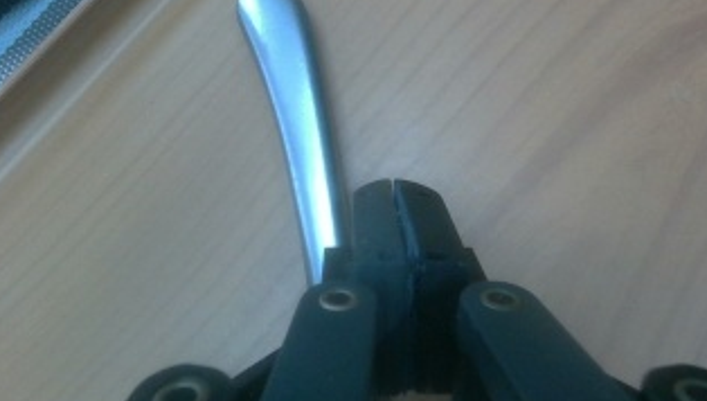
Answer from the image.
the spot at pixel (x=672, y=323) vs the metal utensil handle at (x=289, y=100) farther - The metal utensil handle at (x=289, y=100)
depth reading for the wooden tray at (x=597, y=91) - 120 mm
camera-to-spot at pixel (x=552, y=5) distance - 128 mm
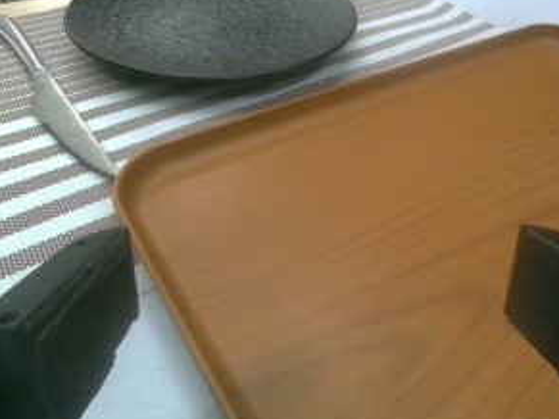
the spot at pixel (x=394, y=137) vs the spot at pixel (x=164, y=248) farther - The spot at pixel (x=394, y=137)
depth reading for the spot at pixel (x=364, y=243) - 187 mm
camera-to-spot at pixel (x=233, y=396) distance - 140 mm
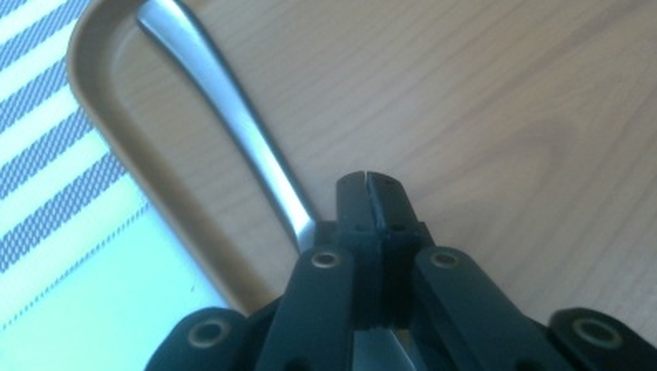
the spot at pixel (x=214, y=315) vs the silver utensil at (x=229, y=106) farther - The silver utensil at (x=229, y=106)
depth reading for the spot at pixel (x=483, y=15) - 131 mm
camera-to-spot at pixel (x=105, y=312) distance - 114 mm
